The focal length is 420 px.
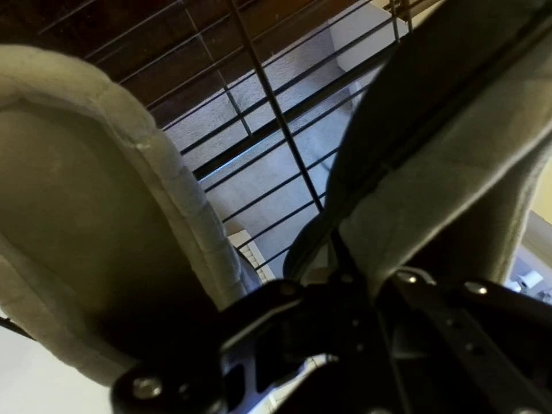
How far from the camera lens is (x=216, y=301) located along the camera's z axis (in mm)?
193

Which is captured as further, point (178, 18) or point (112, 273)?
point (178, 18)

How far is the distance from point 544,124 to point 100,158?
0.147m

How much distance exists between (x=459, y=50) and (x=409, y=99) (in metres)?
0.019

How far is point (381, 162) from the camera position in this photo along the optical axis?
0.136m

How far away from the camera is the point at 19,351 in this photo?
2.406 feet

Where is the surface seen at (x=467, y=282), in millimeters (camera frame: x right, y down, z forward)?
(56, 22, 124)

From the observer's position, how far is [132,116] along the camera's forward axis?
0.148 metres

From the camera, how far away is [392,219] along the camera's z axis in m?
0.134

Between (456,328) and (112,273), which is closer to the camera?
(456,328)

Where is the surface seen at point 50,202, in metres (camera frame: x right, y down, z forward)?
(-0.088, -0.002, 0.165)

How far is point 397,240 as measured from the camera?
132 mm

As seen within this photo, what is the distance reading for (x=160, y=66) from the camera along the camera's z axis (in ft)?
1.676

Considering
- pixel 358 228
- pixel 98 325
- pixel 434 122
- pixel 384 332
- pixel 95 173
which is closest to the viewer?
pixel 384 332

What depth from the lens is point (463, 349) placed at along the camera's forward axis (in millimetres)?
88

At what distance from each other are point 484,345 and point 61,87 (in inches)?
5.49

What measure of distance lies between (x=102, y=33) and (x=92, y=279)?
365 millimetres

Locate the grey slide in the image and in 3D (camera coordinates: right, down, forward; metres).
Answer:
(448, 158), at (0.050, -0.014, 0.121)
